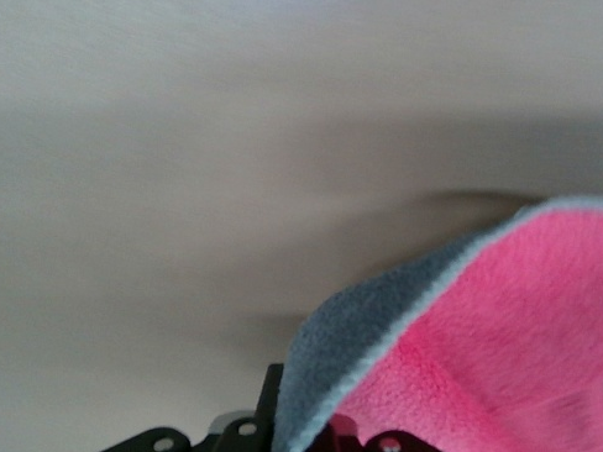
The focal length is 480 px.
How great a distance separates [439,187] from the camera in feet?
0.58

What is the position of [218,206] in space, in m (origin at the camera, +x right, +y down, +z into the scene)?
(-0.032, -0.007, 0.188)

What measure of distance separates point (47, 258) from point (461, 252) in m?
0.17

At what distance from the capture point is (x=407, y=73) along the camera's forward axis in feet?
0.54

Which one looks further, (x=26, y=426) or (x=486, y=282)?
(x=26, y=426)

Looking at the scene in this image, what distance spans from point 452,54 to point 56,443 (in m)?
0.25

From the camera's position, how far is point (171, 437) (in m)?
0.11

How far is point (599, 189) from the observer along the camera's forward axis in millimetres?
169

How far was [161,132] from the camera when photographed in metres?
0.18

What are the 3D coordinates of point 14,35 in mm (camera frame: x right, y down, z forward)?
(-103, -69, 175)

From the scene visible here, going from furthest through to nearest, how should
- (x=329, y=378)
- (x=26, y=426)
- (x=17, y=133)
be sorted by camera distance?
(x=26, y=426)
(x=17, y=133)
(x=329, y=378)

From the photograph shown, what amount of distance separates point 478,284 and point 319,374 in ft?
0.27

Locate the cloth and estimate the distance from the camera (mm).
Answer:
(520, 316), 177 mm

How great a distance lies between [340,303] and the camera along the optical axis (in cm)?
16.0

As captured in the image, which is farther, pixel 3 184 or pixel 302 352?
pixel 3 184

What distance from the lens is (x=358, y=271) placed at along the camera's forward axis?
0.623ft

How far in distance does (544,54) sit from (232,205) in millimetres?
124

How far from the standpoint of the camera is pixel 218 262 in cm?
19.5
